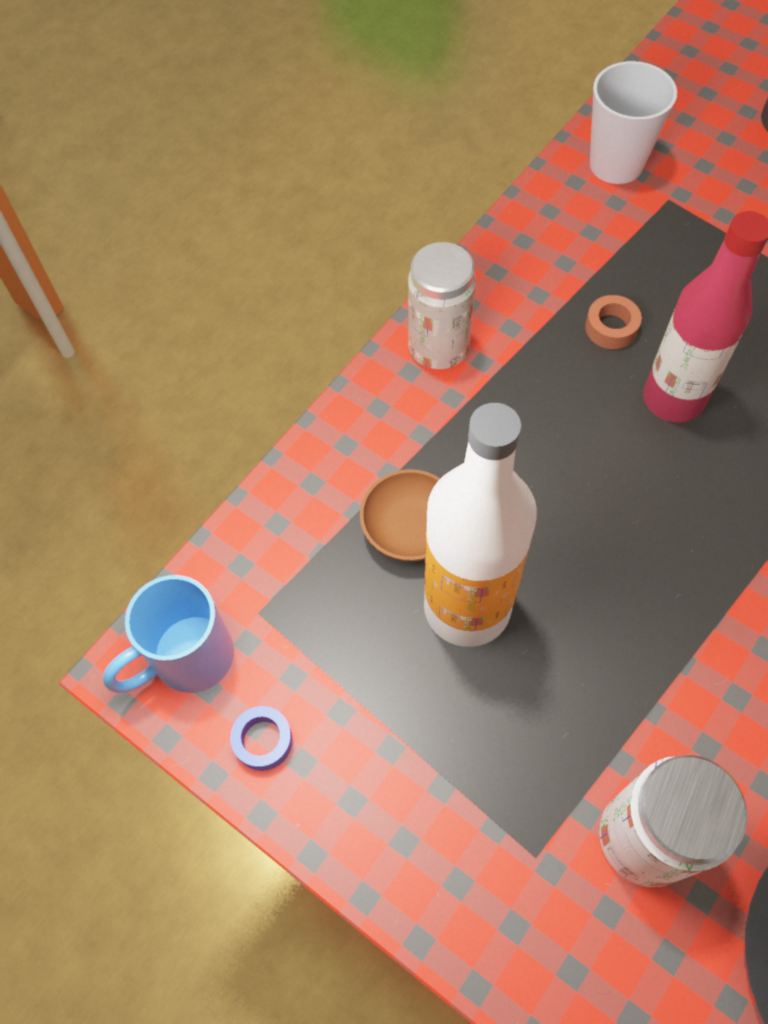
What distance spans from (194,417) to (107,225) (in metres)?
0.584

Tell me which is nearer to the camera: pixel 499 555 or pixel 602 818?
pixel 499 555

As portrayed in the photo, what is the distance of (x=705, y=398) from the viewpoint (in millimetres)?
883

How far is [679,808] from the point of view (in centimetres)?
61.8

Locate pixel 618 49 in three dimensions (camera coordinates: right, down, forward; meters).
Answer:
(0.601, -1.185, 2.452)

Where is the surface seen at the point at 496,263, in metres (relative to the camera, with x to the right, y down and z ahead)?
(0.118, -0.260, 1.002)

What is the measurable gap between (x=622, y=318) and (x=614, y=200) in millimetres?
160

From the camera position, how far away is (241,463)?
6.368ft

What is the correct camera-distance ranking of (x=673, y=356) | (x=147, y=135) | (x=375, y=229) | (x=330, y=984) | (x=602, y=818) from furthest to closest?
(x=147, y=135), (x=375, y=229), (x=330, y=984), (x=673, y=356), (x=602, y=818)

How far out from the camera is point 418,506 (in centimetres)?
87.4

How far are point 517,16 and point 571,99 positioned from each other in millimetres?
332

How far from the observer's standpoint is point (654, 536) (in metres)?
0.859

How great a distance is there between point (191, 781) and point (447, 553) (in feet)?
0.974

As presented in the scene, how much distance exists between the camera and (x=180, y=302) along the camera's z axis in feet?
6.975

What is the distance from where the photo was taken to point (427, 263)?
2.785 feet

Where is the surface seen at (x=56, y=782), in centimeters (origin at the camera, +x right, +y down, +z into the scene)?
(-57.1, 47.2, 166.8)

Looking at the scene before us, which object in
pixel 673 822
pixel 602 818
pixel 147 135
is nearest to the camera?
pixel 673 822

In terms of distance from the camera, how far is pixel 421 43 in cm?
247.9

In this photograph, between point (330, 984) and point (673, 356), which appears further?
point (330, 984)

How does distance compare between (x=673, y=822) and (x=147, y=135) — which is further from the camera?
(x=147, y=135)

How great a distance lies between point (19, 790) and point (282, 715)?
1.092m

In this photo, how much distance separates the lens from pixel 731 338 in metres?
0.796

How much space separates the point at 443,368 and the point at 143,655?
1.327 feet
